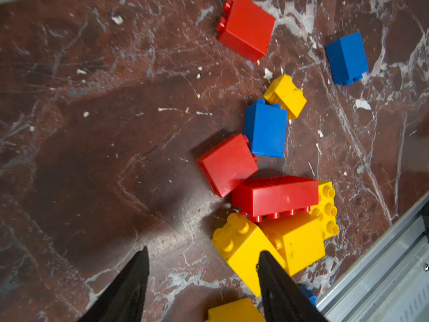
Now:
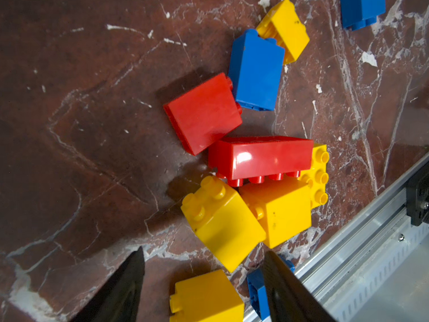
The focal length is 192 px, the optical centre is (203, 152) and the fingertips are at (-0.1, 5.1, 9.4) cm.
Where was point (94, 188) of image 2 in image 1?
[146, 226]
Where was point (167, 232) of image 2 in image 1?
[201, 262]
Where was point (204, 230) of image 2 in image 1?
[233, 260]
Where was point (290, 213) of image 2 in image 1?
[304, 244]
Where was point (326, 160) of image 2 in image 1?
[332, 194]
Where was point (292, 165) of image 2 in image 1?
[302, 201]
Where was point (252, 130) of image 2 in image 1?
[266, 172]
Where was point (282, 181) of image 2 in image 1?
[295, 216]
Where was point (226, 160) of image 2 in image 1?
[247, 201]
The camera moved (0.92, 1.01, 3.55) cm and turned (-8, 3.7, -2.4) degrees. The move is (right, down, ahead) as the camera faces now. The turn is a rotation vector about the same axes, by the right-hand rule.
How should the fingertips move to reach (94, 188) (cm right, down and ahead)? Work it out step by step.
Same point in image 1: (146, 226)
Lens distortion: small
Corrected for the turn = (146, 226) rotated by (8, -3.7, 2.4) degrees = (132, 195)
Shift in x = 132 − 94 = 38 px
Pixels from centre = 132 − 203 = -71 px
Depth = (focal length × move right − pixels from centre × move ahead) ÷ shift = (192 × 0.92 − (-71) × 3.55) ÷ 38 = (176.64 − (-252.05)) ÷ 38 = 428.69 ÷ 38 = 11.3 cm
Right of the camera = (x − centre x) × depth ÷ focal length = (94 − 203) × 11.3 ÷ 192 = -6.4 cm
Down from the camera = (y − centre y) × depth ÷ focal length = (188 − 152) × 11.3 ÷ 192 = 2.1 cm
From the fingertips = (right, down, depth) − fingertips = (-6.4, 2.1, 11.3) − (-0.1, 5.1, 9.4) = (-6.3, -3.0, 1.9) cm
Between the fingers? no
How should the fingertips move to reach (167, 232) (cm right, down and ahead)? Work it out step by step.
Same point in image 1: (201, 262)
Lens distortion: small
Corrected for the turn = (201, 262) rotated by (8, -3.7, 2.4) degrees = (185, 229)
Shift in x = 185 − 167 = 18 px
Pixels from centre = 185 − 203 = -18 px
Depth = (focal length × move right − pixels from centre × move ahead) ÷ shift = (192 × 0.92 − (-18) × 3.55) ÷ 18 = (176.64 − (-63.9)) ÷ 18 = 240.54 ÷ 18 = 13.4 cm
Right of the camera ≈ -2.5 cm
Down from the camera ≈ 5.2 cm
From the fingertips = (right, down, depth) − fingertips = (-2.5, 5.2, 13.4) − (-0.1, 5.1, 9.4) = (-2.4, 0.1, 4.0) cm
Between the fingers? no
